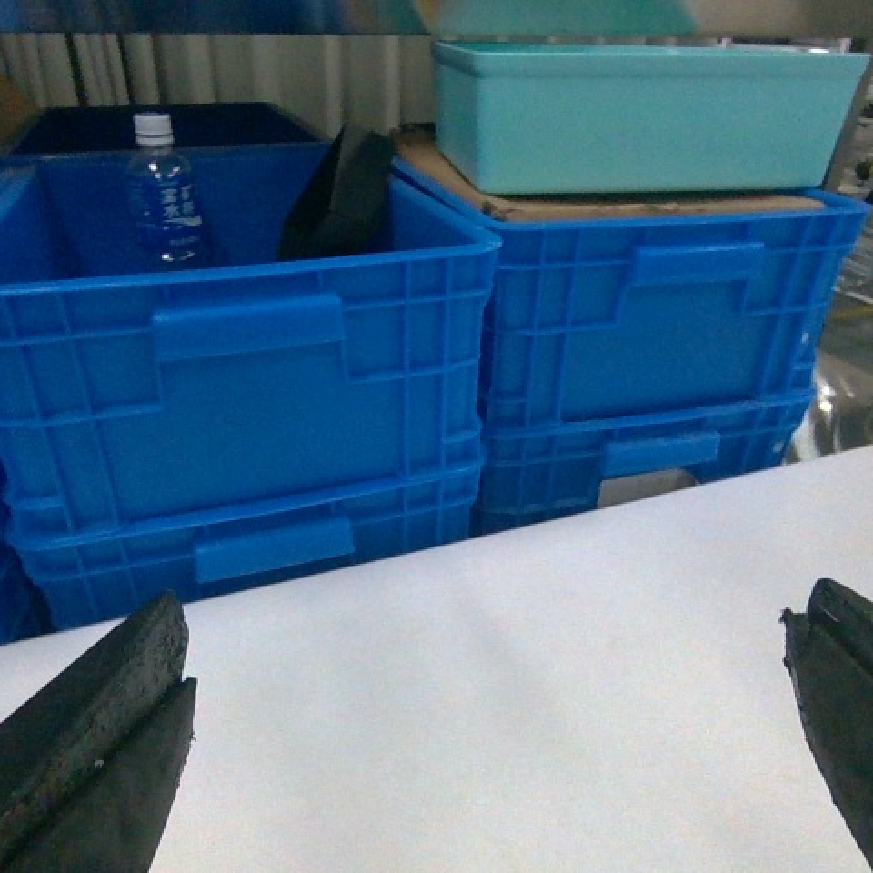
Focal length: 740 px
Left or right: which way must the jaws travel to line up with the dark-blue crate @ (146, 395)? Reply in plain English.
Left!

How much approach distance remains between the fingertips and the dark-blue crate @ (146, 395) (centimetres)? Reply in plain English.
Something like 30.2 cm.

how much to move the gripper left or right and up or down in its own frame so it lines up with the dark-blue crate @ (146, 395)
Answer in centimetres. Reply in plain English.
You'd move 16.9 cm left and 11.3 cm down.

